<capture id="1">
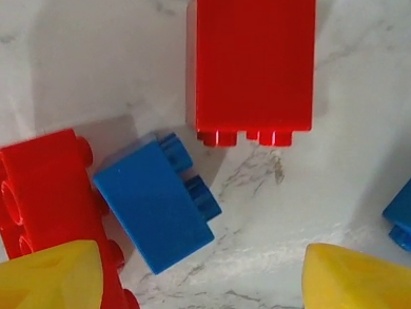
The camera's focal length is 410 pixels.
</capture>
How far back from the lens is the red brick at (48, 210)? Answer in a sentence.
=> The red brick at (48, 210) sits 10 cm from the camera.
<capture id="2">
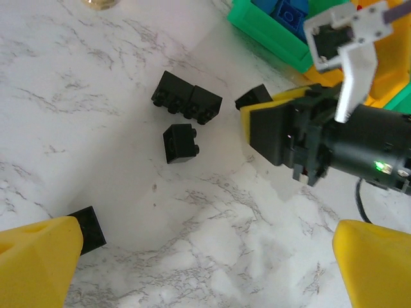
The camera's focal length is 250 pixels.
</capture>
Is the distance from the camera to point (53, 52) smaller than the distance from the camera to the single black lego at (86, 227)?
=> no
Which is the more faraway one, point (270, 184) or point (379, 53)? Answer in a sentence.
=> Of point (270, 184) and point (379, 53), the more distant from the viewpoint is point (379, 53).
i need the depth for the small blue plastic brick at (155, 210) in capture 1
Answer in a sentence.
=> The camera is separated from the small blue plastic brick at (155, 210) in capture 1 by 11 cm.
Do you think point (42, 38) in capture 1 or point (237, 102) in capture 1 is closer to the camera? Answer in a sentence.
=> Point (42, 38) in capture 1 and point (237, 102) in capture 1 differ in depth, and the closer of them is point (237, 102) in capture 1.
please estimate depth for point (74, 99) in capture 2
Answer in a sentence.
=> The camera is separated from point (74, 99) in capture 2 by 23 cm.
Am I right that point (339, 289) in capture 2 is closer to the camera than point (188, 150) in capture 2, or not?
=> no
